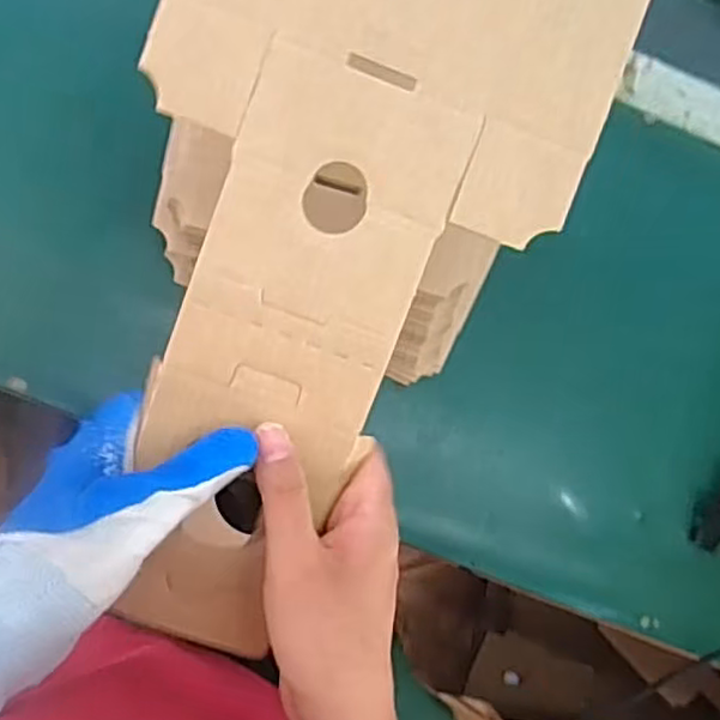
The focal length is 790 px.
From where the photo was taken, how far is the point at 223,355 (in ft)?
1.101

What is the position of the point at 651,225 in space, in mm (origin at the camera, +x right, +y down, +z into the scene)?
(213, -97, 640)

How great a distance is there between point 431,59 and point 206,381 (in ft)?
0.540

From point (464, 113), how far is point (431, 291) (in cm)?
16.0

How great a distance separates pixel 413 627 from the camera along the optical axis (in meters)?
1.252

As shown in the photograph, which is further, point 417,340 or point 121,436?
point 417,340

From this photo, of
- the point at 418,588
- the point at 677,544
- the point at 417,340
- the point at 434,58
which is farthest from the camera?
the point at 418,588

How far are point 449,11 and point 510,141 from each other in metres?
0.060

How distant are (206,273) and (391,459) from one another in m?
0.270

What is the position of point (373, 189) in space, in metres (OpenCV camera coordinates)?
(0.004, -0.070, 0.345)

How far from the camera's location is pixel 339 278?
0.341 m

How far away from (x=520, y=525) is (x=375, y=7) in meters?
0.370

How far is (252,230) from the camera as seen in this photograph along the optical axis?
33.6 centimetres

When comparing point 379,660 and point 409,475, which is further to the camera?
point 409,475

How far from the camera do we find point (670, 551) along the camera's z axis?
0.602m

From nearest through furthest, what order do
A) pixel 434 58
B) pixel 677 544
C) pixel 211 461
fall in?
pixel 211 461, pixel 434 58, pixel 677 544

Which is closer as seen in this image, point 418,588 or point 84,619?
point 84,619

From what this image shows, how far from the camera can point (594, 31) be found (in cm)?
36.4

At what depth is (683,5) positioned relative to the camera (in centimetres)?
66.3

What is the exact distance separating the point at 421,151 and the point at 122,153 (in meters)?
0.286

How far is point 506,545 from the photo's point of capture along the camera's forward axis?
57.5 cm

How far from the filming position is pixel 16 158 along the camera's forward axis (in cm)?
53.3

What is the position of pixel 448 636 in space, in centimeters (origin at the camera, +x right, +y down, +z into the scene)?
(14.0, 45.2, 128.0)
